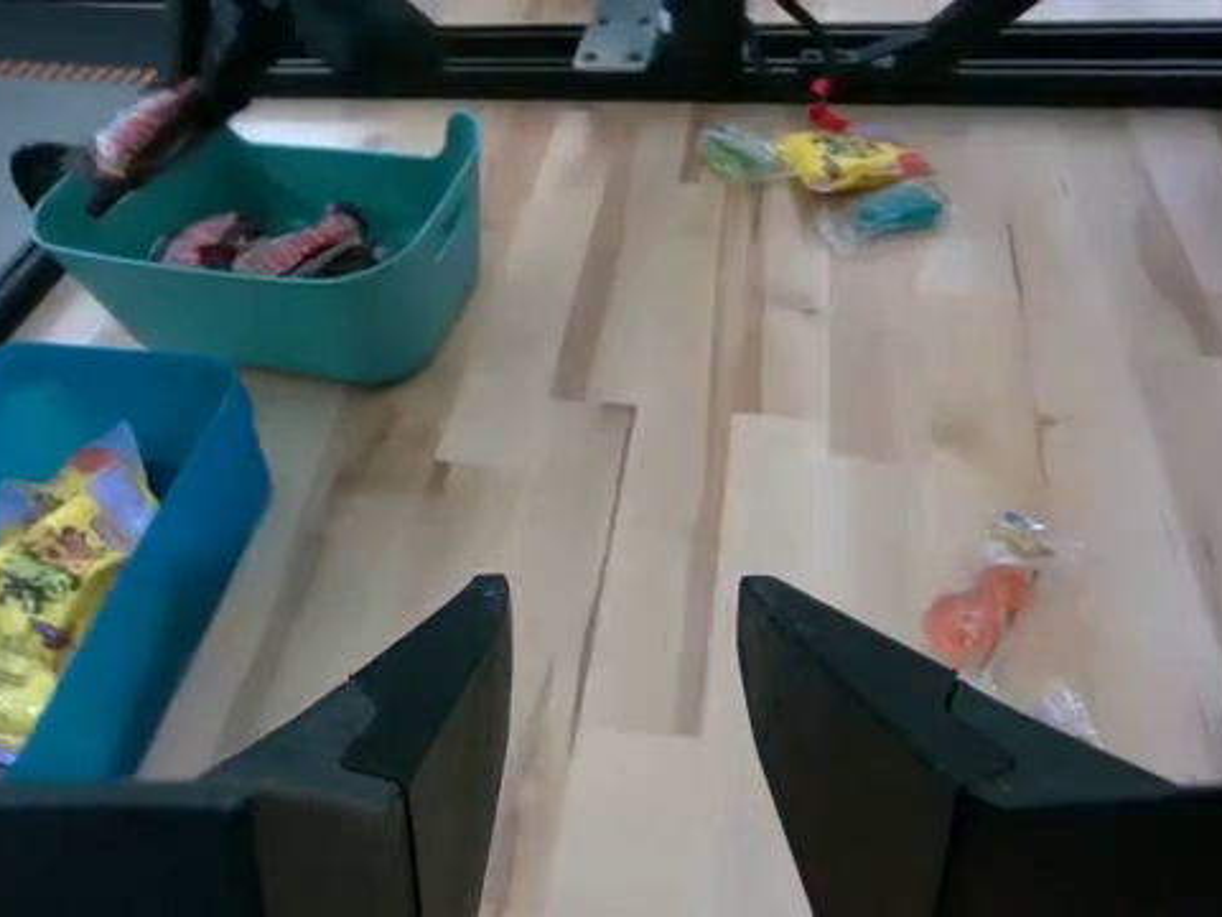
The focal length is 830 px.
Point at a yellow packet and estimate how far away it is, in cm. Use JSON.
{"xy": [836, 161], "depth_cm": 46.2}
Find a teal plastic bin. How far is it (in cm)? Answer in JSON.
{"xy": [355, 329], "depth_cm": 36.7}
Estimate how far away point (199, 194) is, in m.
0.478
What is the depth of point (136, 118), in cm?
39.5
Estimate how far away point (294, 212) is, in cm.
49.0
